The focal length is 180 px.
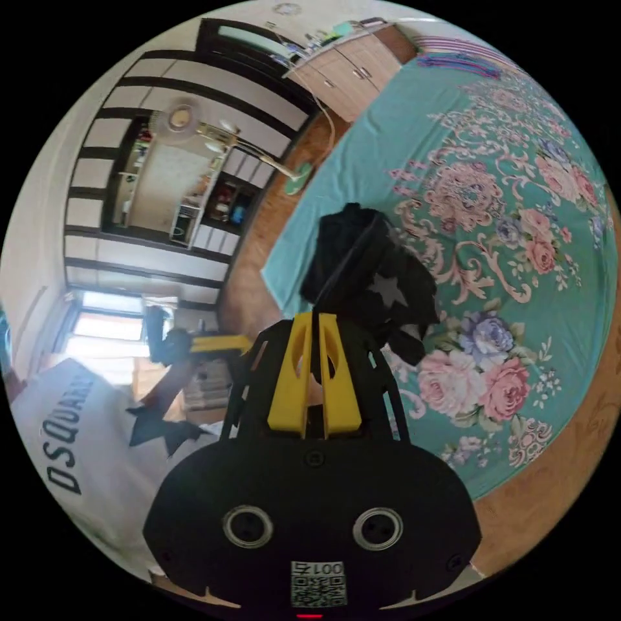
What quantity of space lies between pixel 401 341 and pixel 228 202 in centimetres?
302.8

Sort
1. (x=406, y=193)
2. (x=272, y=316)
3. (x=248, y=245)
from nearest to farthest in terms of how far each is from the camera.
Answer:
(x=406, y=193)
(x=272, y=316)
(x=248, y=245)

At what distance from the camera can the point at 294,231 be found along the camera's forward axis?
0.714 metres

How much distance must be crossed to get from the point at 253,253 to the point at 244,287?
500 millimetres

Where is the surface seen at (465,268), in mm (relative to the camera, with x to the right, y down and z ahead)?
(326, -103, 291)

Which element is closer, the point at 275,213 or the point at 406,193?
the point at 406,193

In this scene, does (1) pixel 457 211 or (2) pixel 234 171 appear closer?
(1) pixel 457 211

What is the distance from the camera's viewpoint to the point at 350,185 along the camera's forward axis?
52.7cm

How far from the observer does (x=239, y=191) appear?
7.151 feet

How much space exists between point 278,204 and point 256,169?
0.780 metres

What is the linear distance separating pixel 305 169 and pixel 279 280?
1713 millimetres

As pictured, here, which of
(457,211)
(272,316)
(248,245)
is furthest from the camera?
(248,245)

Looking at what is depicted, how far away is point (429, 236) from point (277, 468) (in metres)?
0.483

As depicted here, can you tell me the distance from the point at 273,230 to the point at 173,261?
1.779 metres

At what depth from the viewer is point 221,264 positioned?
9.241 ft

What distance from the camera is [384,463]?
42 millimetres

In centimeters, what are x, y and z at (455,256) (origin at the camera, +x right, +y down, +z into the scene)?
(31.4, -13.1, 30.8)

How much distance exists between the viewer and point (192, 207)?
79.54 inches

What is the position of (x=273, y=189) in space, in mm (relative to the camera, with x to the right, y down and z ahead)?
(-522, -1778, 2138)

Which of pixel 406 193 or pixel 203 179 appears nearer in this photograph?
pixel 406 193

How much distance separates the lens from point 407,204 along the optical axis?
388 mm

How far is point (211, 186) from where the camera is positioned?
1.920 metres

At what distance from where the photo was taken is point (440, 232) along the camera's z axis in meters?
0.330
